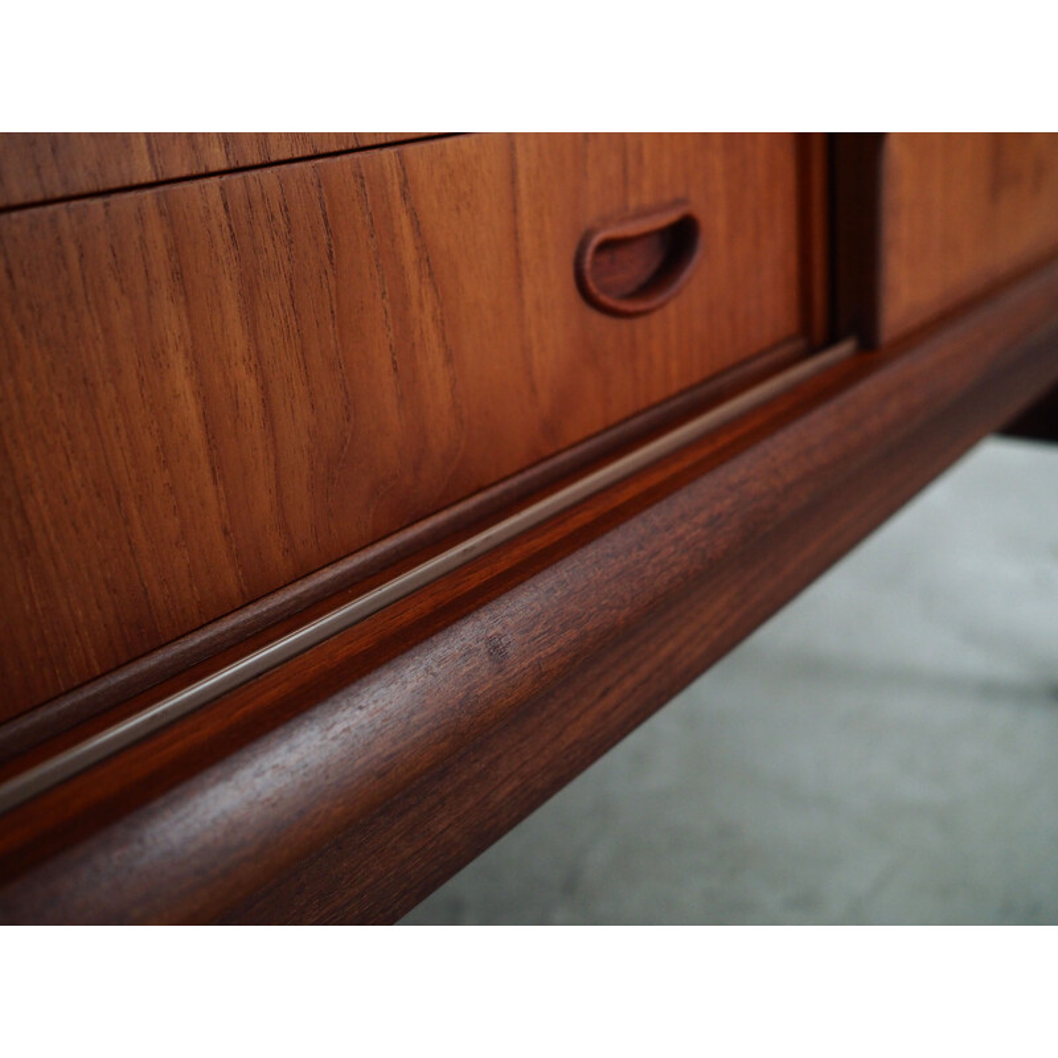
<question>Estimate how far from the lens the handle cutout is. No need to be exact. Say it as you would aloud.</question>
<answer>seventy-six centimetres</answer>
